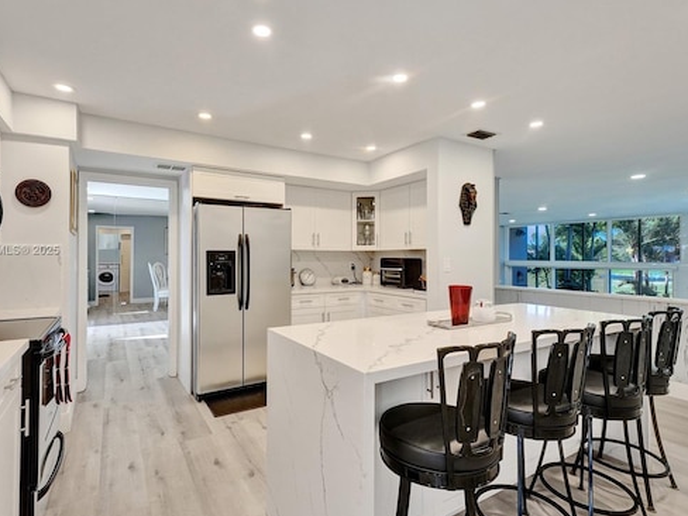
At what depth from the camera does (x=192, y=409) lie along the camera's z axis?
11.2 feet

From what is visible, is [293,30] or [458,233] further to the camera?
[458,233]

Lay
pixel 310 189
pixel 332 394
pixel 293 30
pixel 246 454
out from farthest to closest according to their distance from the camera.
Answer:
pixel 310 189 > pixel 246 454 > pixel 293 30 > pixel 332 394

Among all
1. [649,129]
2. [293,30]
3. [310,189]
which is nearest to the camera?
[293,30]

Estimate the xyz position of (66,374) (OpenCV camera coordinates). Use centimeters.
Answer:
(-174, 73, 237)

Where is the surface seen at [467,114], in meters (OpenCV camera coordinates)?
(1.05, -1.23, 3.32)

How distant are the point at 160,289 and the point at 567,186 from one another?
809 cm

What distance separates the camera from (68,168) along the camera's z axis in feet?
9.65

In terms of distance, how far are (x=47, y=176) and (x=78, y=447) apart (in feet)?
6.60

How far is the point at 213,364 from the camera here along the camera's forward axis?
3.65 meters

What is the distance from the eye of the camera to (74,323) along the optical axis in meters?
3.50

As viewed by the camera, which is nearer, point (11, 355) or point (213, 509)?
point (11, 355)

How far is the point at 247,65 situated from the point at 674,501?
3.58 m

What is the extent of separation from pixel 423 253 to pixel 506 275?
977 cm

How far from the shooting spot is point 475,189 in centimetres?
419

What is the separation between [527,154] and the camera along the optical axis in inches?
179

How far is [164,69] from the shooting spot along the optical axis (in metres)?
2.45

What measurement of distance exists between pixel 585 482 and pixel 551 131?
2954mm

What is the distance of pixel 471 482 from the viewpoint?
1.30 metres

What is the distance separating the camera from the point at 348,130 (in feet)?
12.1

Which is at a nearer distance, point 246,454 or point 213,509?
point 213,509

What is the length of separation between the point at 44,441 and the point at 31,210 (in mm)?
1732

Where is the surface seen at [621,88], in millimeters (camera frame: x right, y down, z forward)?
(1965, -1211, 2789)
